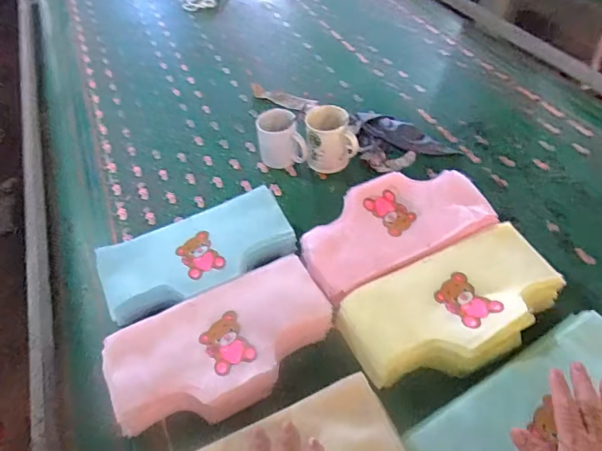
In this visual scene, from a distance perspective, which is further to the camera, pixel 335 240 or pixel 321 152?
pixel 321 152

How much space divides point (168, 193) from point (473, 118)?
0.709m

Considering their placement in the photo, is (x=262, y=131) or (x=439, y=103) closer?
(x=262, y=131)

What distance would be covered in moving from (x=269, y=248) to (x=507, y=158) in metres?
0.552

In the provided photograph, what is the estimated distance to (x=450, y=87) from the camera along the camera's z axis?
112.6 centimetres

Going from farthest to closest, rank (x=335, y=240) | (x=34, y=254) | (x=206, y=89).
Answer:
(x=206, y=89), (x=34, y=254), (x=335, y=240)

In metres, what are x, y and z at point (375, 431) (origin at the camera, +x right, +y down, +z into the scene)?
(0.088, 0.243, 0.534)

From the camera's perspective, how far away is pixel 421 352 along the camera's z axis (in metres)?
0.597

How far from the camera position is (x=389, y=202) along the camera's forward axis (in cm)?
76.8

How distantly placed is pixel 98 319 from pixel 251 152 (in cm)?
48.0

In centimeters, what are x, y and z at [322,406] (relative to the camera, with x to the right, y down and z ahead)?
(2.6, 22.3, 55.3)

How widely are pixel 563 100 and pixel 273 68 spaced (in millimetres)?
734

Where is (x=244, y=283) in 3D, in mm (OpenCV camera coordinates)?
(-89, 90, 689)

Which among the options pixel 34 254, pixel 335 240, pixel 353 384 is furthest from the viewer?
pixel 34 254

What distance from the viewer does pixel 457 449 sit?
1.738ft

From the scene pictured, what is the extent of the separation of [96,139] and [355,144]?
2.122 ft

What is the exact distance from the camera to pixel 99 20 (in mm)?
1583

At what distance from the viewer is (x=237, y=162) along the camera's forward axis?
38.81 inches

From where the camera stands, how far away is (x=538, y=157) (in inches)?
37.08

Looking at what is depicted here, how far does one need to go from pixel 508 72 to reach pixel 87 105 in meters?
1.128

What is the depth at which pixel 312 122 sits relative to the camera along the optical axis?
914 mm

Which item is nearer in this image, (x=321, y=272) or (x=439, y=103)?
(x=321, y=272)

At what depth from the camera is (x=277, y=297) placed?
0.670 meters
